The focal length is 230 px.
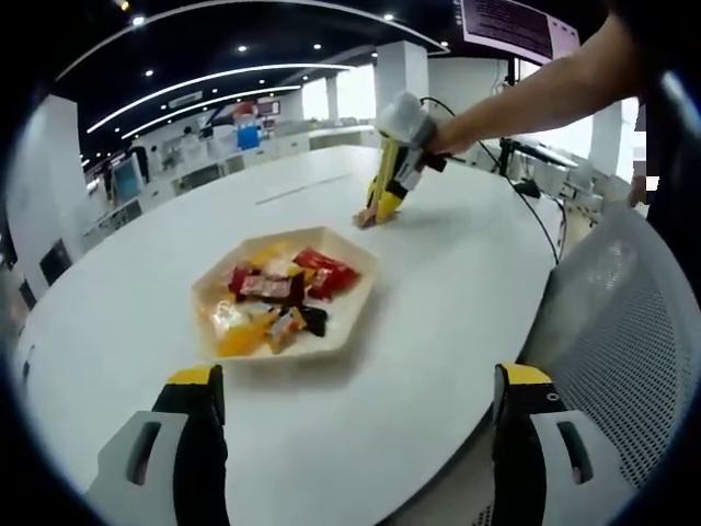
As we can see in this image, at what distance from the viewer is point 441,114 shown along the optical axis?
3755 mm

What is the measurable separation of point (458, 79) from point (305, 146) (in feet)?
11.826

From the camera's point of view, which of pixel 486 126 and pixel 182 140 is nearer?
pixel 486 126

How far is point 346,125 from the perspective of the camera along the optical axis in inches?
159.84

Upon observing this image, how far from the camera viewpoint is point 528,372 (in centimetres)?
7.7

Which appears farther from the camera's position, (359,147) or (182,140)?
(182,140)

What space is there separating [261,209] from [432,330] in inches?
17.47

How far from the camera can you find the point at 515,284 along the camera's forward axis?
24.7 cm

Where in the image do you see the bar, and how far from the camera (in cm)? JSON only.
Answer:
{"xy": [364, 218], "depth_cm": 37.9}

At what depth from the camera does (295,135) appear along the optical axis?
238.8 cm

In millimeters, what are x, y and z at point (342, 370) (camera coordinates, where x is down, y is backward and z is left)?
(86, -179, 13)

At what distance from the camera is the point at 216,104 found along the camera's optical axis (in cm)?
392.5

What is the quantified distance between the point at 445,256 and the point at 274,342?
0.237 meters

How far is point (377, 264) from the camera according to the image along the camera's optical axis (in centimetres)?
24.7

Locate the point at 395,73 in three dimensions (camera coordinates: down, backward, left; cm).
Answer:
(-357.7, -314.1, -69.8)

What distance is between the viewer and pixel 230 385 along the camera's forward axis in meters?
0.162

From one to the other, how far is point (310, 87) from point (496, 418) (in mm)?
6557

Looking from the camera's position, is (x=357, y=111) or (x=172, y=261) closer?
(x=172, y=261)
